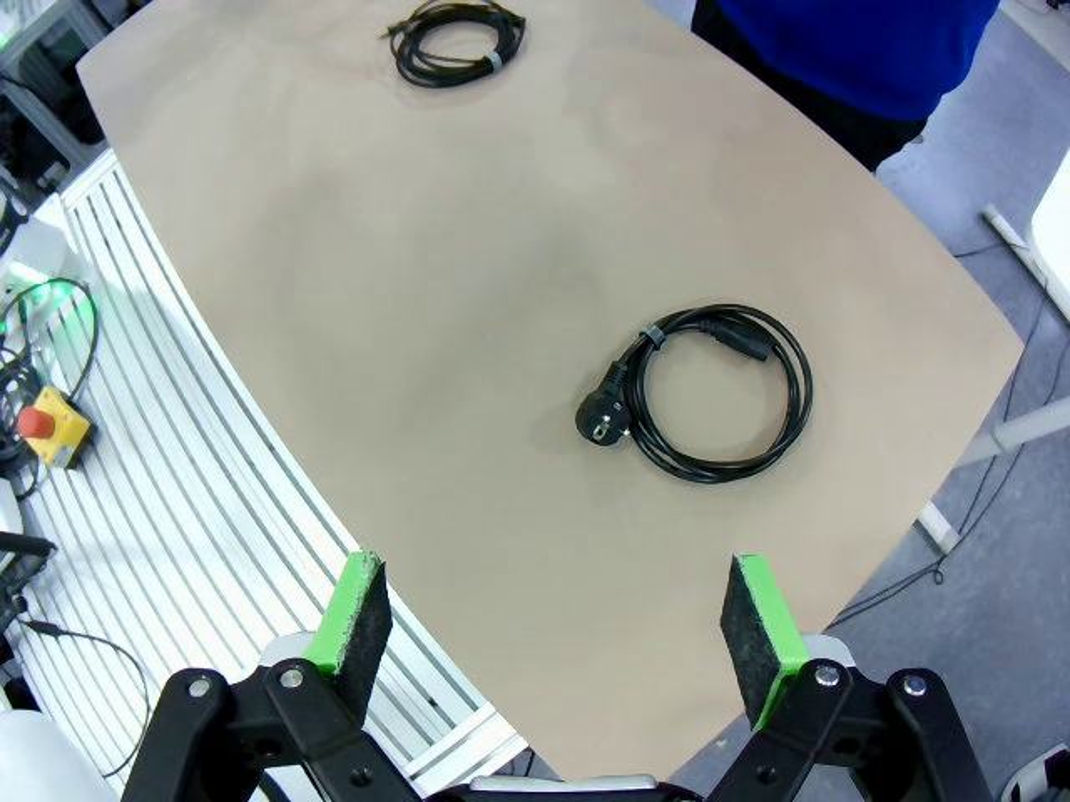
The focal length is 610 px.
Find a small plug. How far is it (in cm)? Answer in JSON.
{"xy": [604, 416], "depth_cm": 43.4}
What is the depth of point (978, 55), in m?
1.721
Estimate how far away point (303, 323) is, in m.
0.499
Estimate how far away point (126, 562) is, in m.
0.595
